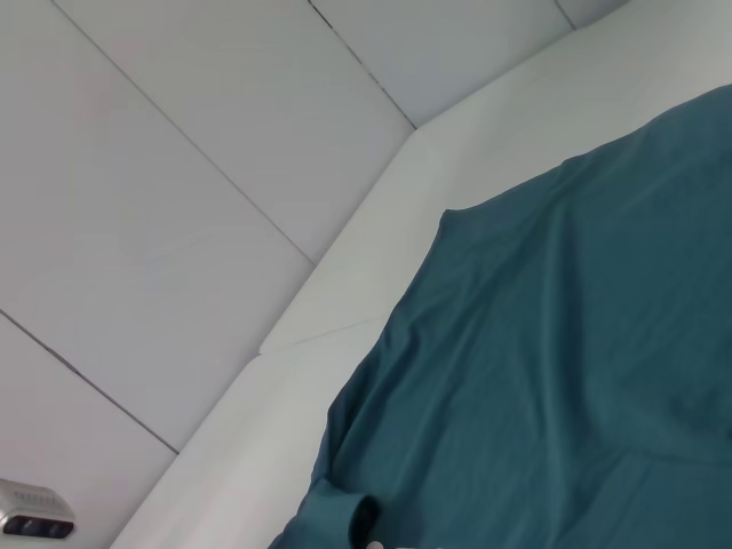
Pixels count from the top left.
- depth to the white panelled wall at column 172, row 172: 42.0 in
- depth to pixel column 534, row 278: 24.0 in
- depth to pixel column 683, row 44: 29.9 in
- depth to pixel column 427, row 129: 51.4 in
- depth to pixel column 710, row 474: 13.5 in
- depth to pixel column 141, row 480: 37.9 in
